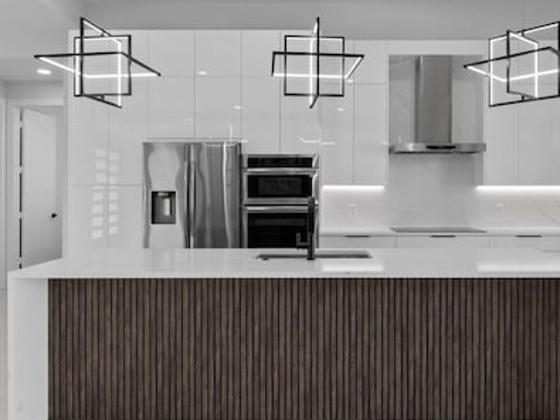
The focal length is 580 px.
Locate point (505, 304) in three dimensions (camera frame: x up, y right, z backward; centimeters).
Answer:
(-52, 125, -311)

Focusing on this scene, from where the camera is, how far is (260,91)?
219 inches

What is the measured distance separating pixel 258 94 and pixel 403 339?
10.4 feet

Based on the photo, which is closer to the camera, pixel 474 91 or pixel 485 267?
pixel 485 267

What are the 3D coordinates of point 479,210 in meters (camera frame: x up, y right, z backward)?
(-0.01, 2.13, -6.01)

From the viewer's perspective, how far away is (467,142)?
5.61m

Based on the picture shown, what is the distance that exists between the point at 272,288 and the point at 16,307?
1290mm

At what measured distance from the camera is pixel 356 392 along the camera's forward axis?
316cm

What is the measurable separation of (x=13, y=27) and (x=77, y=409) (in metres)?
4.68

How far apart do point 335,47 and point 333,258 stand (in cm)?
308

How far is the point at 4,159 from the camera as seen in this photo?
8.04m

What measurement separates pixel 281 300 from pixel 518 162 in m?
3.49

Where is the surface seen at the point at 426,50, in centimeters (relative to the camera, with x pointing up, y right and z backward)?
(158, 145, -562)

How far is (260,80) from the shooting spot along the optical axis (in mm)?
5571

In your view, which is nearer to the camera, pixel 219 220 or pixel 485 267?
pixel 485 267

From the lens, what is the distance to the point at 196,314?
3.22 metres

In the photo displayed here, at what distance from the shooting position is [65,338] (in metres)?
3.26

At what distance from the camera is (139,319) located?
3.23 metres

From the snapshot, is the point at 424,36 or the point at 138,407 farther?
the point at 424,36

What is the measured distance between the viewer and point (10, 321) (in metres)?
2.91

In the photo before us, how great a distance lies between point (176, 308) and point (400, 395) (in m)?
1.33
